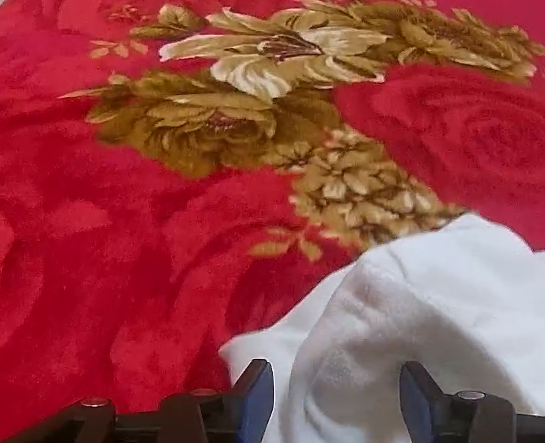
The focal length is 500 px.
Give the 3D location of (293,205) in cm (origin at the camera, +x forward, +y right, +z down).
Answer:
(29.7, 1.3, -0.9)

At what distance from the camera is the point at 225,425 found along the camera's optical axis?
0.095m

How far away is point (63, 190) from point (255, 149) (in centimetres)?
12.8

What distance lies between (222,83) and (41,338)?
0.815 ft

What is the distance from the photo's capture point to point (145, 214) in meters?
0.282

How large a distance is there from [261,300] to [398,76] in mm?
270

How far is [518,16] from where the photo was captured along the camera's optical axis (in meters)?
0.603

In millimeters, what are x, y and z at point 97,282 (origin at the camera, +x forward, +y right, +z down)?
(245, -91, 30)

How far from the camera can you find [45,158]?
0.309 meters

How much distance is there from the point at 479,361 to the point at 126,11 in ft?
1.588

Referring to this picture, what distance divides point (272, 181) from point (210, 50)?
0.609 ft

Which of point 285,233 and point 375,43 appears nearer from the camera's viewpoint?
point 285,233

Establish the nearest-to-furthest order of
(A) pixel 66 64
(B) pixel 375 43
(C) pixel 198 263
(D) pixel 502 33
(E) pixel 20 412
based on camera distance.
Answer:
(E) pixel 20 412
(C) pixel 198 263
(A) pixel 66 64
(B) pixel 375 43
(D) pixel 502 33

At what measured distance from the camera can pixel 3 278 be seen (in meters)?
0.241

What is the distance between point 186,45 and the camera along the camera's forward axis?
0.435m

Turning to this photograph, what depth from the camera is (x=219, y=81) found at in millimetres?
392

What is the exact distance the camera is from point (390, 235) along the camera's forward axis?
0.935ft

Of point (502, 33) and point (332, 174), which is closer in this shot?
point (332, 174)

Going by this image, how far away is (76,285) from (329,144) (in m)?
0.191

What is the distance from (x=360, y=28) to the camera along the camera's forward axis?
49.2 cm

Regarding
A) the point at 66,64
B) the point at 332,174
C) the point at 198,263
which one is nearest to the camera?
the point at 198,263

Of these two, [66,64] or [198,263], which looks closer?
[198,263]

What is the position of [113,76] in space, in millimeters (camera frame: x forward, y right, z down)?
(388, -134, -120)
